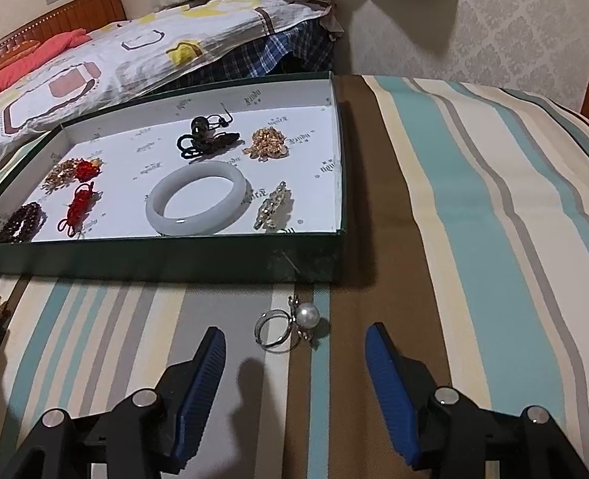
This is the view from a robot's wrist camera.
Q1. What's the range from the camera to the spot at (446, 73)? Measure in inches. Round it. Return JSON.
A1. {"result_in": 27}

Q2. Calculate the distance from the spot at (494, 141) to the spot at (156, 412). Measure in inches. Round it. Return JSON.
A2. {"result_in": 12}

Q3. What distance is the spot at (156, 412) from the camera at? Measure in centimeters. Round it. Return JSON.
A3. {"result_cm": 7}

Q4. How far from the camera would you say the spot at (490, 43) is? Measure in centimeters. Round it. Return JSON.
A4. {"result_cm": 55}

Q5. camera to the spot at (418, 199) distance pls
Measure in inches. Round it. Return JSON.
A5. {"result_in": 8}

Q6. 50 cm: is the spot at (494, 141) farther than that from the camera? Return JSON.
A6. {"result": false}

